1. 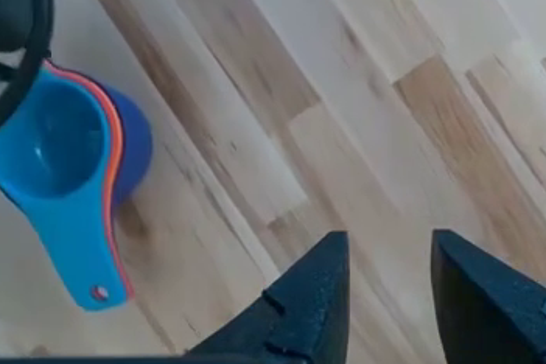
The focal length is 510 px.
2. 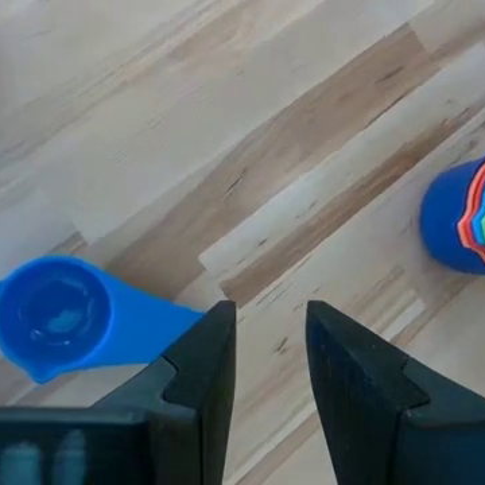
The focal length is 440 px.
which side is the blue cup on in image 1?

left

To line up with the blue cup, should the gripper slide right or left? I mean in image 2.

left

